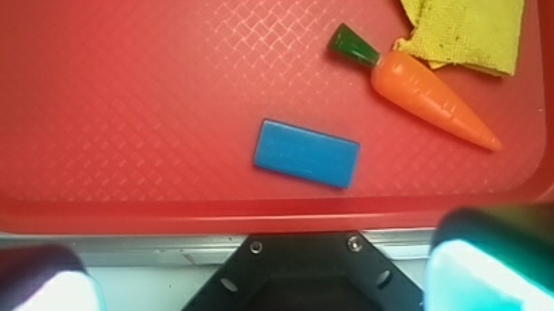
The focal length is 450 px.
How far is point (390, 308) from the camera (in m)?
0.271
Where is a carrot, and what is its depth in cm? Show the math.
Pixel: (427, 95)
Edge pixels: (331, 37), (498, 139)
Size in pixels = sqrt((498 - 331)^2 + (139 - 37)^2) = 196 px
Actual size: about 12.3 cm
Depth = focal length * actual size / size in pixels = 450 * 12.3 / 196 = 28.2 cm
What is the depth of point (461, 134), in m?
0.274
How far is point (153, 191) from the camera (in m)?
0.279
